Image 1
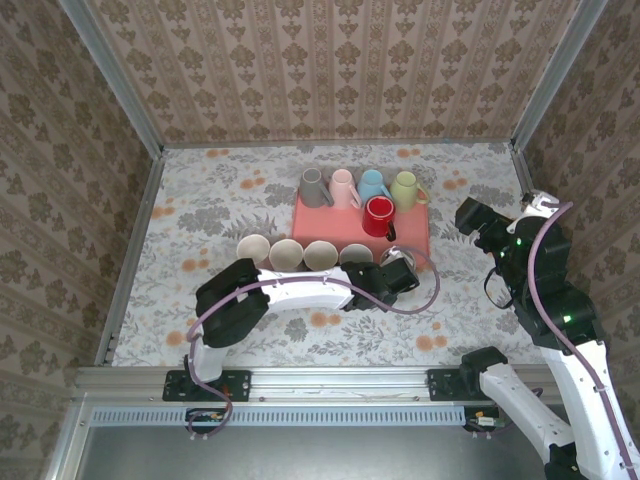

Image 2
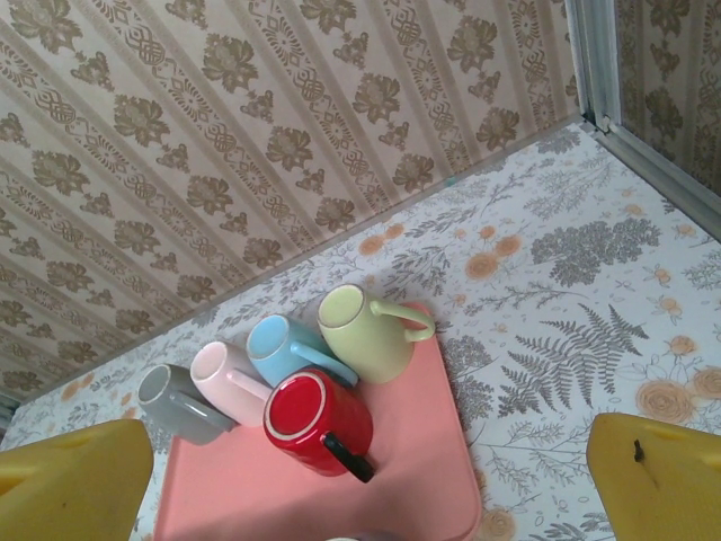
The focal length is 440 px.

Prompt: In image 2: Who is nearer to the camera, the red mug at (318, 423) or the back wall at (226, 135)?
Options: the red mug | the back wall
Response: the red mug

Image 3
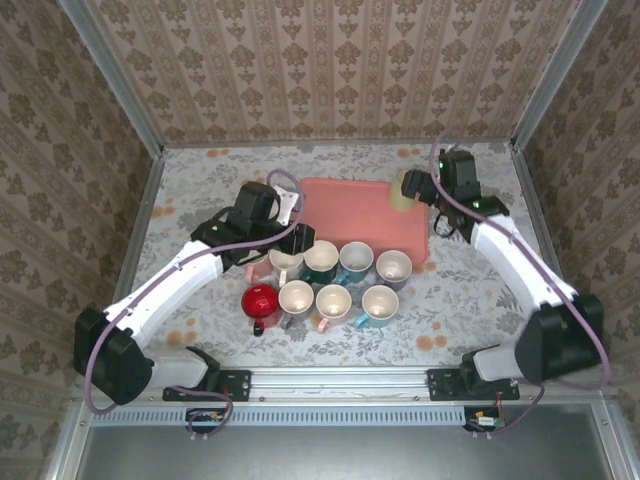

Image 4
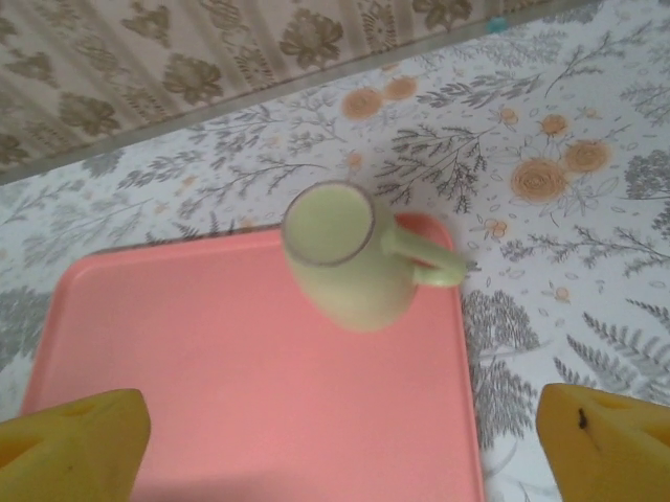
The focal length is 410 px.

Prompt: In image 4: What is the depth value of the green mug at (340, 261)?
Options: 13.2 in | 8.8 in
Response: 8.8 in

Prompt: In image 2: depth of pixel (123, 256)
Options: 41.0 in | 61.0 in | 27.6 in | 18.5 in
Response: 27.6 in

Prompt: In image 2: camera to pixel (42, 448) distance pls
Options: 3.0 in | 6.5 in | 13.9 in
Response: 3.0 in

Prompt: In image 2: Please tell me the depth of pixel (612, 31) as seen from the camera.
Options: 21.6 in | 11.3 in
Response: 21.6 in

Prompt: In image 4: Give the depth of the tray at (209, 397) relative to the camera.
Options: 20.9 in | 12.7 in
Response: 12.7 in

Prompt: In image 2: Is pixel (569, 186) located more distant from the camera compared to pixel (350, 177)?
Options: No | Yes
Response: No

